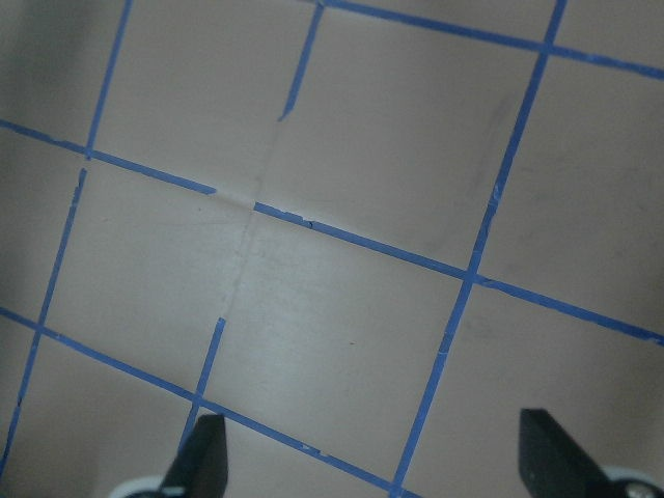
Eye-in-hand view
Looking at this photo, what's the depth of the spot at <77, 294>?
61 cm

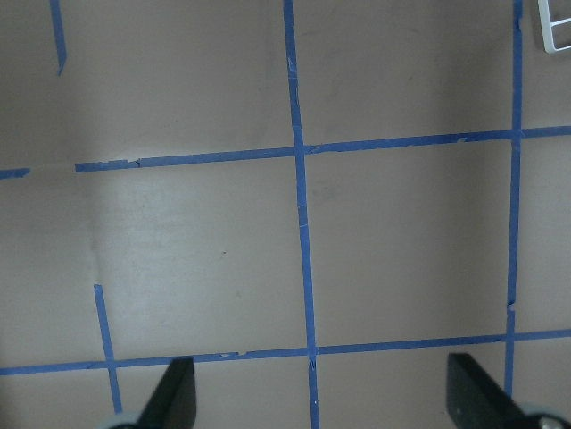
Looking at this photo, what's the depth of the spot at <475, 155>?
46 cm

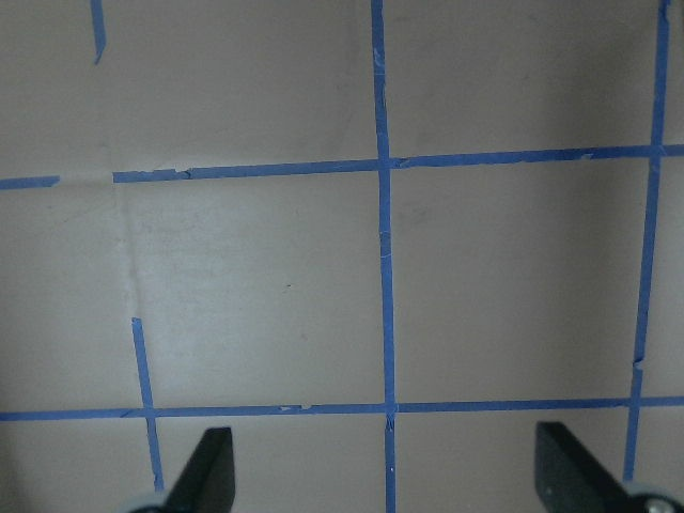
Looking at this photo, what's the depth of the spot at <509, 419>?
49 cm

